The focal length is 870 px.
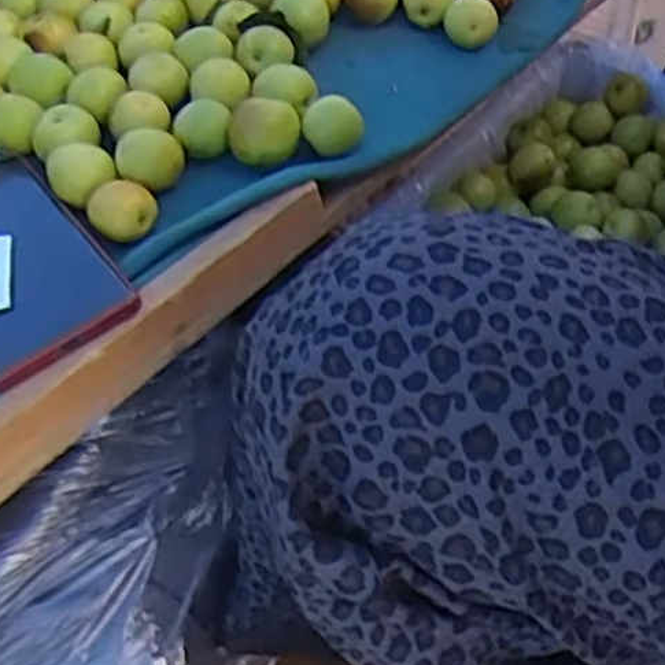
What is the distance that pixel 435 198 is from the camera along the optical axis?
2.233 feet

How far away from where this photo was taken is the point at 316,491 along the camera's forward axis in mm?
293

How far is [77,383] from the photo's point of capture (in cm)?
42.5

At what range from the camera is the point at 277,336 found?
0.993 ft

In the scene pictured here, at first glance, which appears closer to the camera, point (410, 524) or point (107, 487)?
point (410, 524)

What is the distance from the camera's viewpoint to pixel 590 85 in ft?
2.450

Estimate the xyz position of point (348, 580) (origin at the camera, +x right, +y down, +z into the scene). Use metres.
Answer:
(0.006, 0.077, 0.285)

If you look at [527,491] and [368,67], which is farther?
[368,67]

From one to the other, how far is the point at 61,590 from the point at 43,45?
0.324 meters

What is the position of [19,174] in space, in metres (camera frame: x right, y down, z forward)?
(-0.185, -0.096, 0.535)

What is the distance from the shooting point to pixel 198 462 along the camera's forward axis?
54.0 centimetres

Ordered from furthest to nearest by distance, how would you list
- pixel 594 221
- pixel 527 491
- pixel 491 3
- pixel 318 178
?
pixel 594 221 > pixel 491 3 > pixel 318 178 > pixel 527 491

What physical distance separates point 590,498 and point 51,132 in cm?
38.4

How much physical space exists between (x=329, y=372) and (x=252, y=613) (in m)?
0.258

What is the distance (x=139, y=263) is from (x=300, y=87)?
0.162 m

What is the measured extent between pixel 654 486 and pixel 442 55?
0.385m

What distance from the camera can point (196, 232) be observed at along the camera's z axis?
46.1 cm

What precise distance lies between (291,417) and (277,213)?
213 millimetres

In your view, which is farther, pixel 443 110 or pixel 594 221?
pixel 594 221

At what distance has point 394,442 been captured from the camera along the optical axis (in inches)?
10.61

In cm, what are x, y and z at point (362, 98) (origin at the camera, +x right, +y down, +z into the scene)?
(1.9, -15.0, 54.5)

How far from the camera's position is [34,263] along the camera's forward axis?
1.818 ft

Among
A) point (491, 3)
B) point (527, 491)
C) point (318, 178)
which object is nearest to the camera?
point (527, 491)
